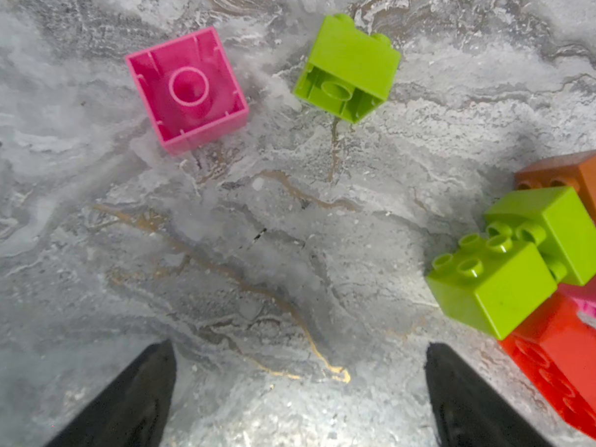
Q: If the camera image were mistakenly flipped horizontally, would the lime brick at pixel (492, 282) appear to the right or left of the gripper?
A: left
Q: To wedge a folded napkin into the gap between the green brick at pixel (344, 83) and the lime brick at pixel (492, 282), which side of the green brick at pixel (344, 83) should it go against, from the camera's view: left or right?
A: right
